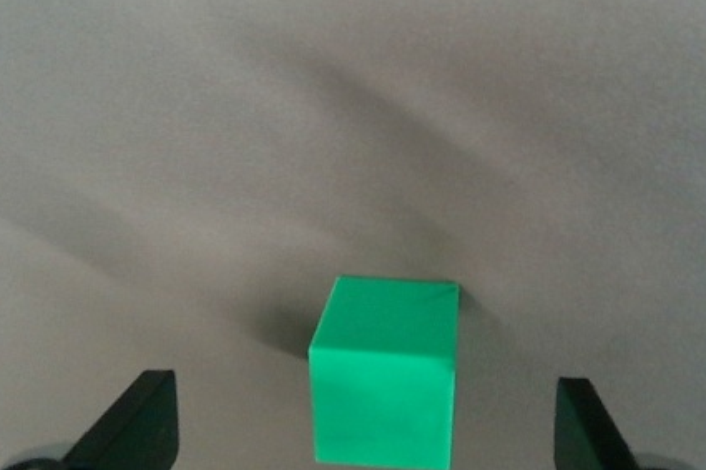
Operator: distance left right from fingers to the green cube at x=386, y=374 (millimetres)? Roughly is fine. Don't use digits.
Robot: Right by six millimetres
